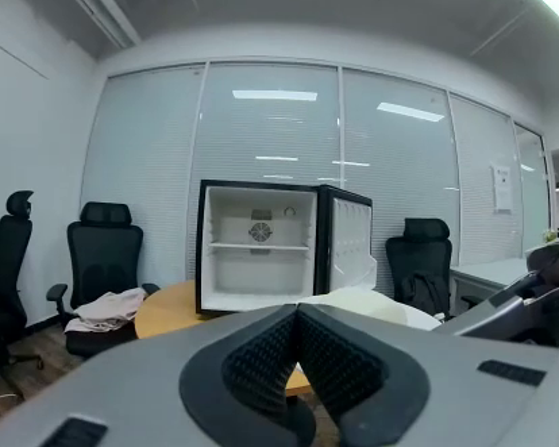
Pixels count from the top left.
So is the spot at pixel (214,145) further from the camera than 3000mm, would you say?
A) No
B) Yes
A
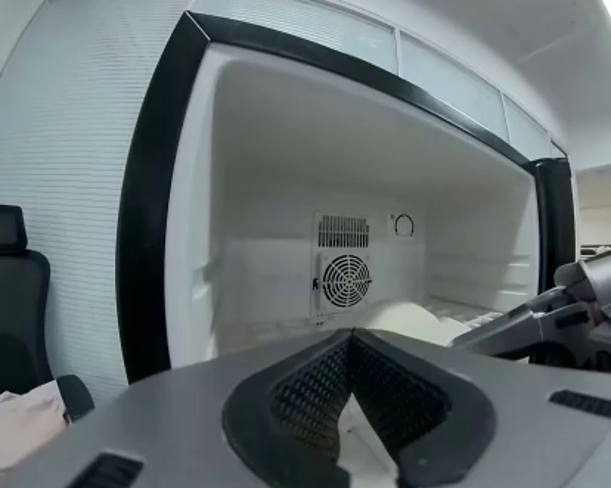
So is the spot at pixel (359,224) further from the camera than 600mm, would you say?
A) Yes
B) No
B
